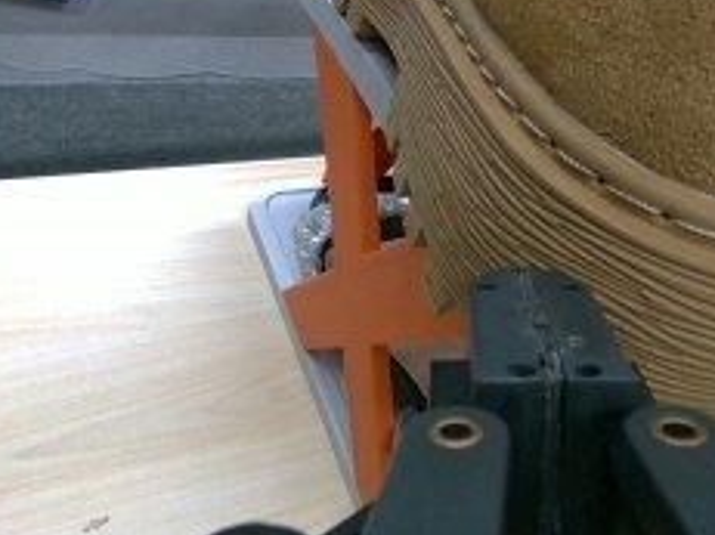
Q1. distance from the surface at (57, 218) to the ribbed sole at (620, 261), in mm?
A1. 332 mm.

Q2. What's the camera's distance to the ribbed sole at (620, 261), in mm?
A2. 118 mm.

Q3. Find the depth of the surface at (38, 298). [mm]
A3. 343 mm.

Q4. So how far away from us is the surface at (642, 412) in this picture, in mm?
A4. 69 mm.

